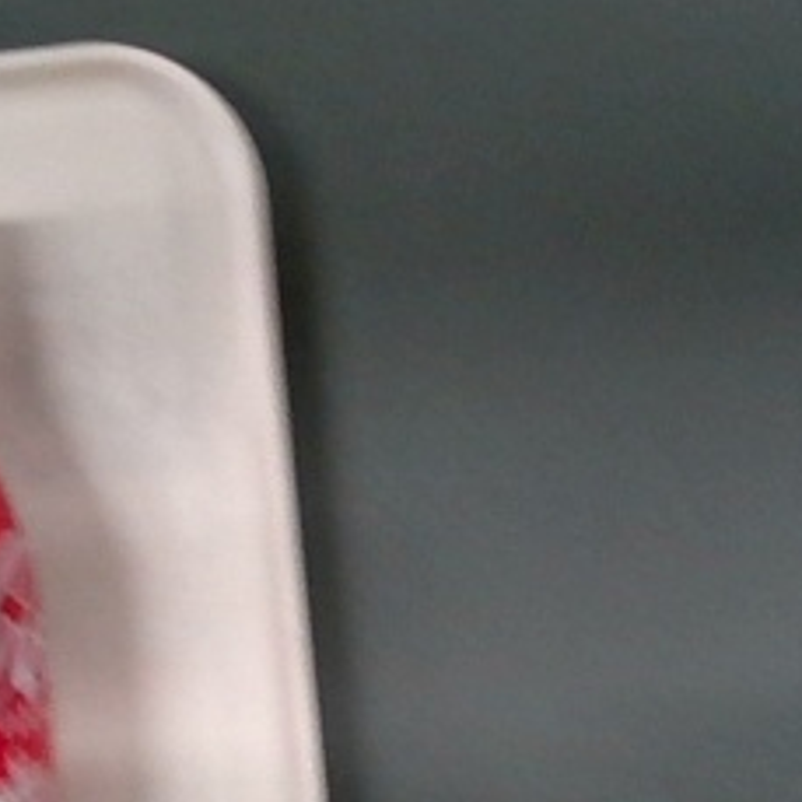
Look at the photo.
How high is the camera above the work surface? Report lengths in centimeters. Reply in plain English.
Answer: It's 30.6 centimeters up.
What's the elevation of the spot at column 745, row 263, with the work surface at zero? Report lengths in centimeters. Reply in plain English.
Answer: It's 0.0 centimeters up.
